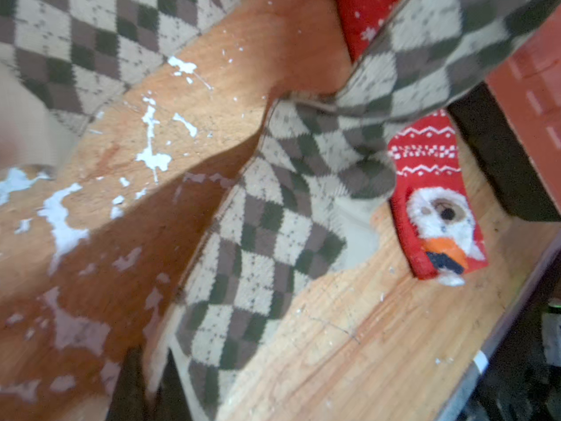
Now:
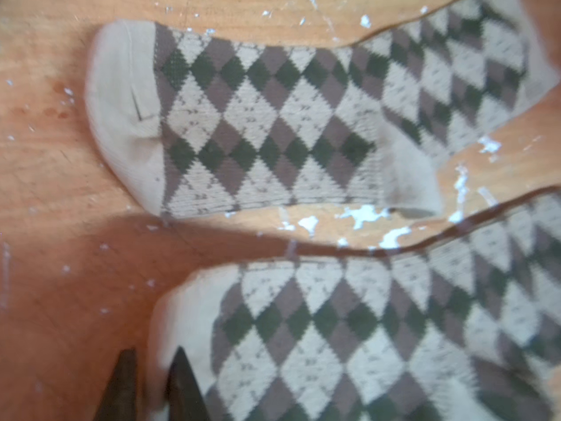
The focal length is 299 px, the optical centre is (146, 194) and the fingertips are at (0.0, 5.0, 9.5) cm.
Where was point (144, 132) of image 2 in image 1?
out of view
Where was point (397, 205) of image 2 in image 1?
[15, 165]
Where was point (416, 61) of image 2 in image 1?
out of view
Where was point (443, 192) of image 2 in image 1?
[125, 130]
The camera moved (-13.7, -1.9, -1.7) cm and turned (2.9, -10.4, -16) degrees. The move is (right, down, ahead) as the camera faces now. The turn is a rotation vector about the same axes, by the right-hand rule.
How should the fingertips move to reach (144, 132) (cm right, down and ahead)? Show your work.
In image 1: out of view, so can't triangulate
Depth ≈ 12.4 cm
Right of the camera ≈ -0.1 cm
Down from the camera ≈ -2.4 cm
From the fingertips = (right, down, depth) - fingertips = (-0.1, -2.4, 12.4) - (0.0, 5.0, 9.5) = (-0.1, -7.4, 2.9) cm
Would the fingertips close on that exact spot? no
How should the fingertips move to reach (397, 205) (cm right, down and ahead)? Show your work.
In image 1: (15, 165)
Lens distortion: small
Corrected for the turn = (15, 165) rotated by (-2.9, 10.4, 16) degrees = (85, 156)
Parallax in x = 85 - 397 = -312 px
Pixels from centre = 85 - 146 = -61 px
Depth = (focal length * move right - pixels from centre * move ahead) / parallax = (299 * (-13.7) - (-61) * (-1.7)) / (-312) = (-4096.3 - 103.7) / (-312) = -4200 / (-312) = 13.5 cm
Right of the camera = (x - centre x) * depth / focal length = (397 - 146) * 13.5 / 299 = 11.3 cm
Down from the camera = (y - centre y) * depth / focal length = (205 - 194) * 13.5 / 299 = 0.5 cm
From the fingertips = (right, down, depth) - fingertips = (11.3, 0.5, 13.5) - (0.0, 5.0, 9.5) = (11.3, -4.5, 4.0) cm
Would the fingertips close on that exact spot? no
